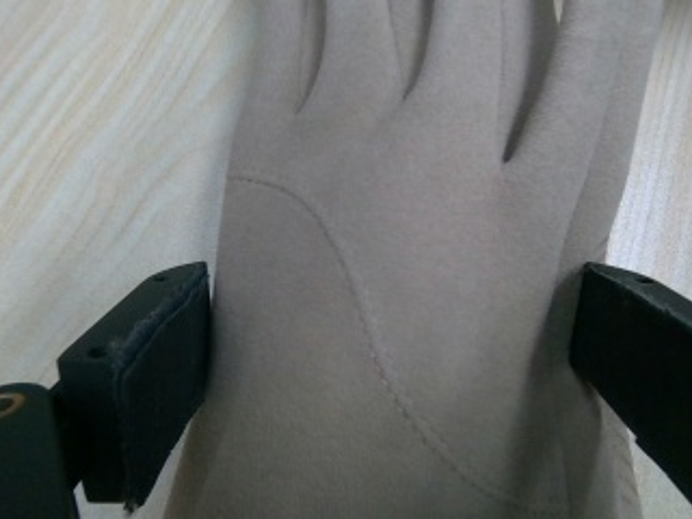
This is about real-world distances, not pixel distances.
1. How far would I have to move to get from the spot at pixel column 357, row 247 to the spot at pixel column 143, row 442 in a straight line? Tell me briefly.
Around 2.0 inches.
2. How far is the spot at pixel column 669, row 195 from where the picture was taken? Answer in a sentence.
I'd say 5.0 inches.
3. Would you say the spot at pixel column 171, row 189 or the spot at pixel column 357, row 247 is farther from the camera? Tell me briefly.
Looks like the spot at pixel column 171, row 189.
4. What depth does the camera see the spot at pixel column 491, row 450 at? Answer in a sentence.
Its depth is about 3.5 inches.
5. What distance separates the spot at pixel column 690, row 468 from the camera? Answer in a sentence.
I'd say 2.6 inches.
6. Does the spot at pixel column 143, row 442 fall at a range of less than 1 inch from the camera?
No
7. Give me the depth of the spot at pixel column 628, row 152. Tell me briefly.
About 4.6 inches from the camera.
